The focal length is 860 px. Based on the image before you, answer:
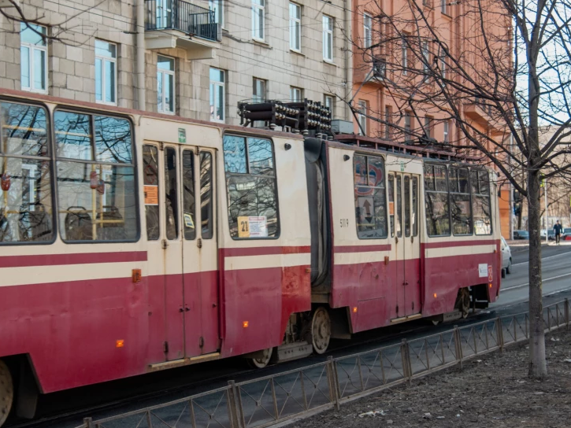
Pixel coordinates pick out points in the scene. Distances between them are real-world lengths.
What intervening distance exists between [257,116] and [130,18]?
11922 millimetres

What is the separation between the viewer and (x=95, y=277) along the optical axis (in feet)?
31.6

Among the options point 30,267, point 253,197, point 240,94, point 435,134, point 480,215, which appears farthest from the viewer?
point 435,134

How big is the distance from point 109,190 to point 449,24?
10267 millimetres

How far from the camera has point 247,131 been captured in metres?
12.6

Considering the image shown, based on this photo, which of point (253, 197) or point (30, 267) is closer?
point (30, 267)

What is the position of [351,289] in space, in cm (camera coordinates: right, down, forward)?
(114, 131, 1487)

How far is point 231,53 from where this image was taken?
29.2 metres

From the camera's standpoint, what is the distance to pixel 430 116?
11.4 meters

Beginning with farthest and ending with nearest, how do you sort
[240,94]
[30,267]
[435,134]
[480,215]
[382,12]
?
[435,134] > [240,94] > [480,215] > [382,12] > [30,267]

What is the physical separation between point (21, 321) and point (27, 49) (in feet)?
48.2

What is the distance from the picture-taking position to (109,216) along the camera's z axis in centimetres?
1000

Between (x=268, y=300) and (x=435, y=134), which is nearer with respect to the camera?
(x=268, y=300)

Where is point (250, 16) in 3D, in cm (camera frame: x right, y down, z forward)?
(-122, -696, 3032)

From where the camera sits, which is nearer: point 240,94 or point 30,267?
point 30,267

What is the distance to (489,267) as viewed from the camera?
68.7 ft

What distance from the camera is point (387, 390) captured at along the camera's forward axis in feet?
35.8

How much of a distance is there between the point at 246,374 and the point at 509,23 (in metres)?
6.53

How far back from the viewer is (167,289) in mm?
10674

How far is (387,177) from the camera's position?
16.4 meters

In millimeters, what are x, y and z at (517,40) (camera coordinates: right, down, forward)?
(3163, -2373, 11921)

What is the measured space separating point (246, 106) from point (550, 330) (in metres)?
7.24

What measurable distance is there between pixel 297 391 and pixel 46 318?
3.32 m
